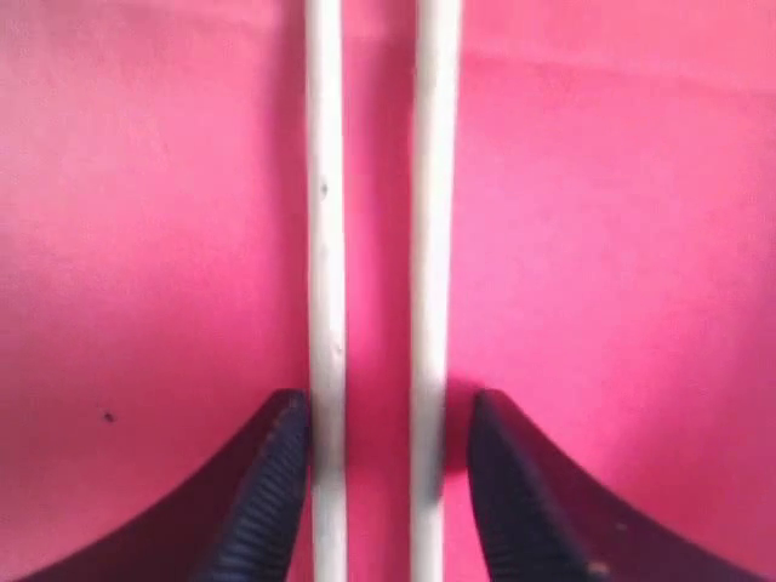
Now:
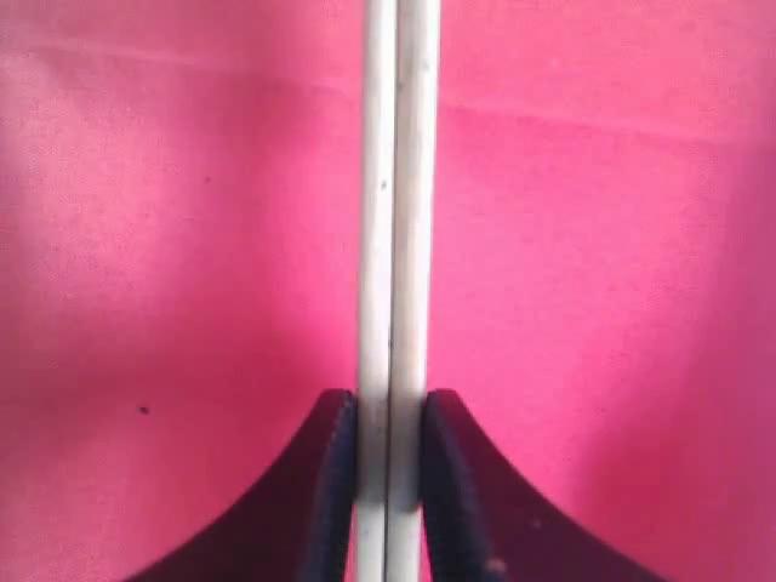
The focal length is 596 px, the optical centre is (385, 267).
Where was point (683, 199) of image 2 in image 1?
[733, 162]
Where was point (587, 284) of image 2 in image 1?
[616, 264]
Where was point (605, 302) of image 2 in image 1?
[637, 286]
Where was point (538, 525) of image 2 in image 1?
on the gripper
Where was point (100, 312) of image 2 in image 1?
[45, 301]
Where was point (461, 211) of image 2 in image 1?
[466, 179]
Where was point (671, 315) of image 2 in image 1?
[714, 301]
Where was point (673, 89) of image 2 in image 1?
[725, 27]
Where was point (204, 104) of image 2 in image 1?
[156, 53]
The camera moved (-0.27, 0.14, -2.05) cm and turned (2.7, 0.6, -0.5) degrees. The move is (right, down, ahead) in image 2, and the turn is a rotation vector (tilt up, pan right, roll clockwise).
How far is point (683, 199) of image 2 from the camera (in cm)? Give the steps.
In image 1: (733, 162)
Lens distortion: small
With the camera's turn undone = (733, 162) rotated by (-2.7, -0.6, 0.5) degrees = (723, 194)
Parallax in x = 723 − 683 = 40 px
Pixels from centre = 723 − 385 = 338 px
Depth = (focal length × move right − pixels from centre × move ahead) / parallax = (596 × (-0.27) − 338 × (-2.05)) / 40 = (-160.92 − (-692.9)) / 40 = 531.98 / 40 = 13.3 cm
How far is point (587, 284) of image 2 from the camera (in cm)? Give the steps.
In image 1: (616, 264)
Lens distortion: small
With the camera's turn undone = (616, 264) rotated by (-2.7, -0.6, 0.5) degrees = (609, 294)
Parallax in x = 609 − 587 = 22 px
Pixels from centre = 609 − 385 = 224 px
Depth = (focal length × move right − pixels from centre × move ahead) / parallax = (596 × (-0.27) − 224 × (-2.05)) / 22 = (-160.92 − (-459.2)) / 22 = 298.28 / 22 = 13.6 cm
